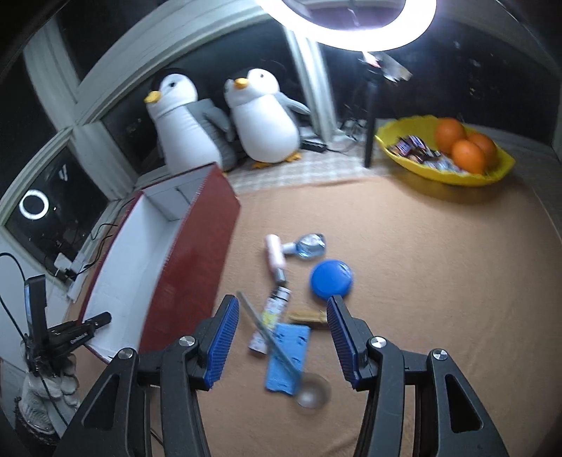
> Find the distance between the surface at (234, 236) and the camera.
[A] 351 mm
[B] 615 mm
A
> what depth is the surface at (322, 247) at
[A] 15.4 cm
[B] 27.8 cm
B
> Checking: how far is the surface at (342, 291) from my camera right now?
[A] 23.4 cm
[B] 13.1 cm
A
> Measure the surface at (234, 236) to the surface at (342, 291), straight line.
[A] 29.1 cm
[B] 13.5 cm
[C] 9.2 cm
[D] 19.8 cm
D
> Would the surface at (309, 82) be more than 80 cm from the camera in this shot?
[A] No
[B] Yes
A
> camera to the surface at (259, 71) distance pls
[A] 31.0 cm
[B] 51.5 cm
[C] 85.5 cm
A
